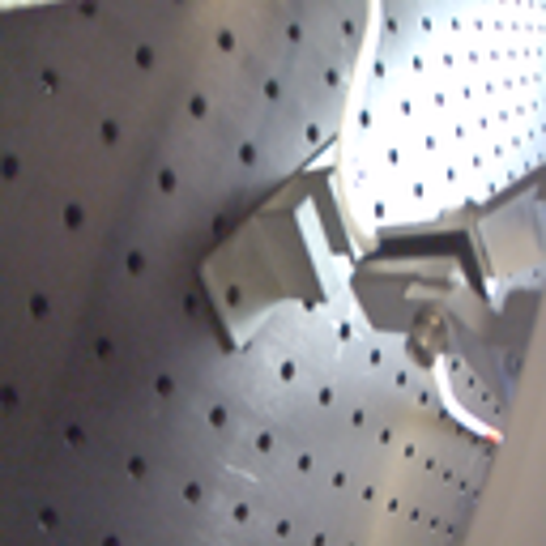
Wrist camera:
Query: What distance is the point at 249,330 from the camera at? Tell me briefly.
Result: 0.171 meters or so.
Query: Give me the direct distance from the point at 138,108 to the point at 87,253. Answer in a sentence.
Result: That's roughly 0.041 meters.
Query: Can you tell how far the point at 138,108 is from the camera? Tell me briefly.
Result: About 0.146 meters.
